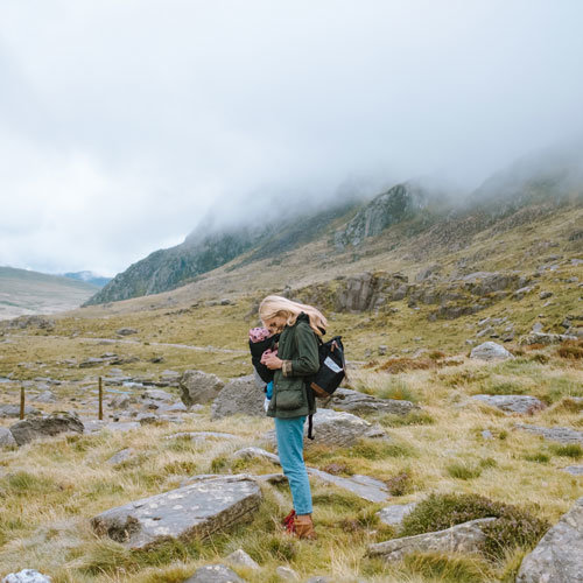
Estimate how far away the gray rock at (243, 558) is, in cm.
475.0
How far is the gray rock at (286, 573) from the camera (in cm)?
441.8
